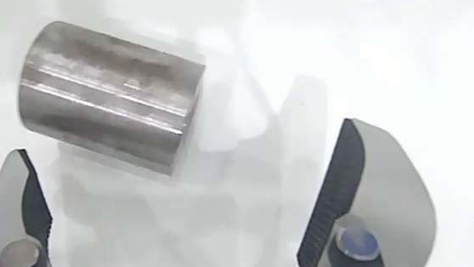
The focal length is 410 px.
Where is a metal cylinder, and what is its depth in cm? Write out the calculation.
Location: (92, 89)
Opposite edges: (23, 68), (191, 121)
Size in the image = √((191 − 23)² + (121 − 68)²) = 176 px
True size ≈ 5.2 cm
Depth = focal length × true size / size in the image = 410 × 5.2 / 176 = 12.1 cm
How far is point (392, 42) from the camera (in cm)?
13.8
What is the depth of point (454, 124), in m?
0.142
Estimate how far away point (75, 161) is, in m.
0.161
